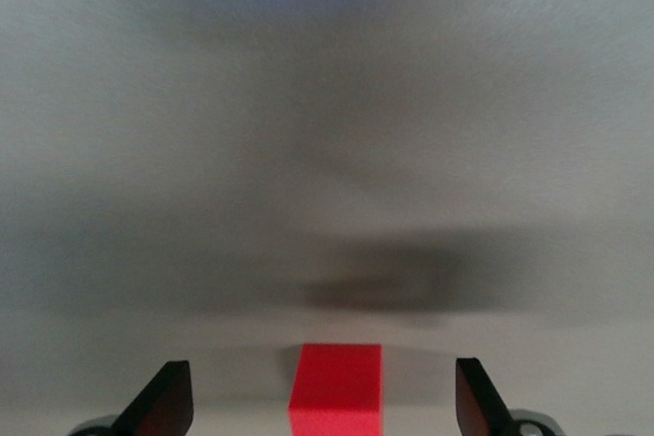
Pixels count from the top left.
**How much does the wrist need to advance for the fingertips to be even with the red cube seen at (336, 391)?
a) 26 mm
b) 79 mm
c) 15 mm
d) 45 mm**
c)

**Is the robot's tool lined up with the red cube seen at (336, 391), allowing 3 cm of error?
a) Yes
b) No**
a)

